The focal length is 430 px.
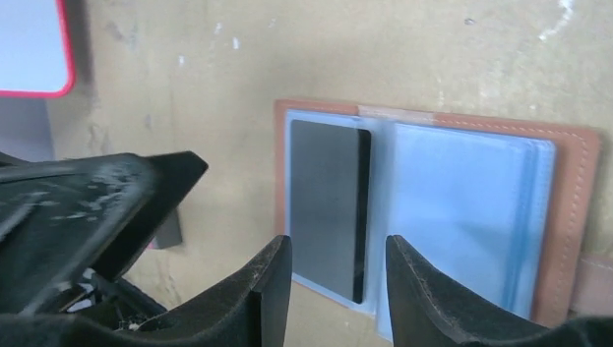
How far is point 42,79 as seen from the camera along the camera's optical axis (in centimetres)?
45.6

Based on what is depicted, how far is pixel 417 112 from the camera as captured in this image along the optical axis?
17.6 centimetres

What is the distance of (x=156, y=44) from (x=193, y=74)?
0.059m

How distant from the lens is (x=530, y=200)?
0.467ft

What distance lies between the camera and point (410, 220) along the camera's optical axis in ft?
0.597

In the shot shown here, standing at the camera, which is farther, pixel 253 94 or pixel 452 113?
pixel 253 94

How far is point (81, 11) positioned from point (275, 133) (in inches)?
12.96

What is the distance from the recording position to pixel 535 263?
14.3cm

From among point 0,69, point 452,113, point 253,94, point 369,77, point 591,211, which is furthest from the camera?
point 0,69

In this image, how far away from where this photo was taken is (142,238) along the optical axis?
0.211m

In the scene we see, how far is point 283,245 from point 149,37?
0.930 feet

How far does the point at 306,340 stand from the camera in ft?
0.845

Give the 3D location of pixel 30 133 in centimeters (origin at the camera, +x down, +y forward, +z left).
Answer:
(-5.8, 66.3, 40.5)

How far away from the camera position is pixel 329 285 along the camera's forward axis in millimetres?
224

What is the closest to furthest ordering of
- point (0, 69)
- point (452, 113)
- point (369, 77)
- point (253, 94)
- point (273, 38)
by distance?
point (452, 113)
point (369, 77)
point (273, 38)
point (253, 94)
point (0, 69)

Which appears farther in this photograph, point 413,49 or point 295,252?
point 295,252

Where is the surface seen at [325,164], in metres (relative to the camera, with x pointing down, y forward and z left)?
(-0.004, 0.214, -0.010)

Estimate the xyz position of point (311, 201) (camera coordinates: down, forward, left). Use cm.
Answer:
(1.5, 22.5, -0.3)

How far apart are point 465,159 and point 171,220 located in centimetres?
26.9

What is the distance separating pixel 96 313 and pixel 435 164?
428 millimetres

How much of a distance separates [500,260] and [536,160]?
40mm

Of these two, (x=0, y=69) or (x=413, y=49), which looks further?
(x=0, y=69)

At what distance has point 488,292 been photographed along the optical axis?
0.158 metres
